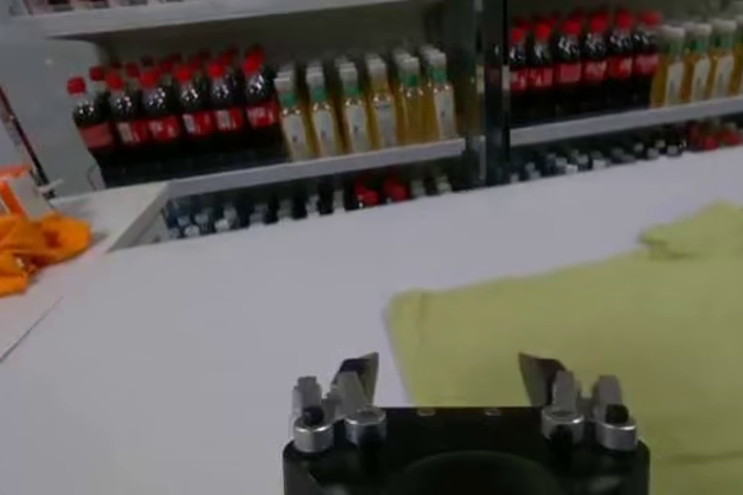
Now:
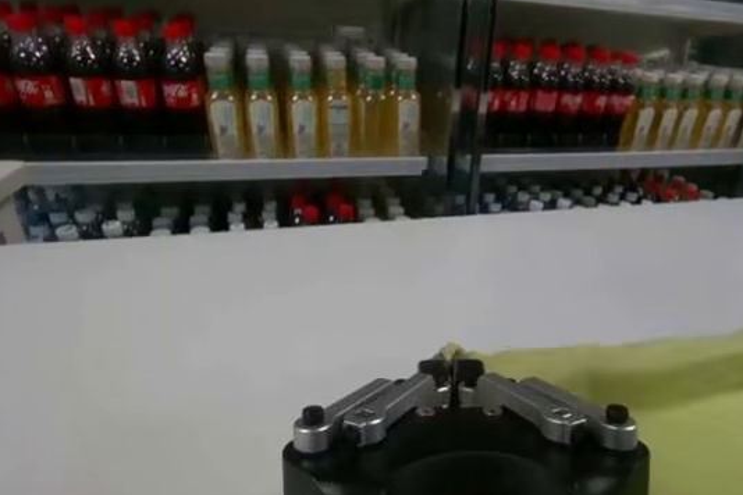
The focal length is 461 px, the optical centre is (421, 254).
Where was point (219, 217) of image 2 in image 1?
[299, 208]
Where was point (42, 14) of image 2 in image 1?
[157, 67]
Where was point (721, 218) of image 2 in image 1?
[697, 170]
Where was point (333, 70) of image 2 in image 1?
[375, 76]
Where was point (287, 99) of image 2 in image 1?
[341, 106]
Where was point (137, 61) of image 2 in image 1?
[226, 94]
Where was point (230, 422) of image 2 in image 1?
[306, 326]
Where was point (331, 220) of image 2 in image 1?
[388, 201]
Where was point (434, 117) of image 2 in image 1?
[469, 102]
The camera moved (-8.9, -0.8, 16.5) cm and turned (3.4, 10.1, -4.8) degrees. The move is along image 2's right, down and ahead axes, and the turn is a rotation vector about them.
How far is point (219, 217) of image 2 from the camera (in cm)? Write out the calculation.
Same point in image 1: (299, 208)
Lens distortion: small
Without the rotation = (299, 208) rotated by (-3.4, -10.1, 4.8) degrees = (211, 219)
Disparity in x = 211 - 219 = -8 px, too small to triangulate
Estimated depth ≈ 104.1 cm
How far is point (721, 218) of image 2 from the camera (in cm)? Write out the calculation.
Same point in image 1: (697, 170)
Lens distortion: small
Without the rotation = (697, 170) rotated by (-3.4, -10.1, 4.8) degrees = (599, 222)
Disparity in x = 599 - 721 = -122 px
Pixels from centre = 599 - 421 = 178 px
Depth = (focal length × move right - pixels from centre × move ahead) / disparity = (461 × (-8.9) - 178 × 16.5) / (-122) = (-4102.9 - 2937) / (-122) = -7039.9 / (-122) = 57.7 cm
